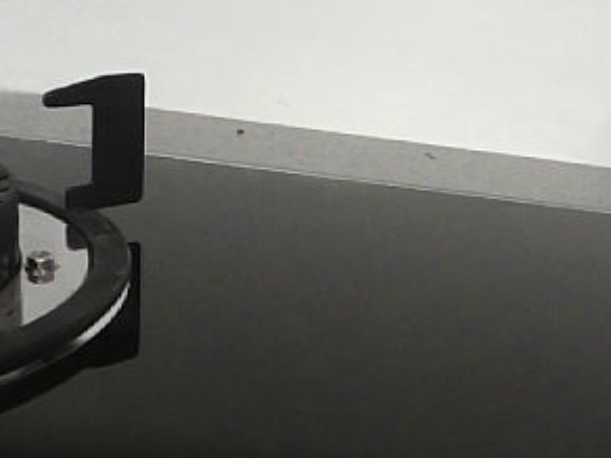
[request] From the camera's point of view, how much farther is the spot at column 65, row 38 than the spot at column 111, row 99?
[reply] The spot at column 65, row 38 is 0.188 m farther back.
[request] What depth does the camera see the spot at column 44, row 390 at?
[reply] The depth is 0.306 m.
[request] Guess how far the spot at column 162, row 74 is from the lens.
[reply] That's 0.575 m.
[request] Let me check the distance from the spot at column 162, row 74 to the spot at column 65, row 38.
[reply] Around 0.053 m, point to point.
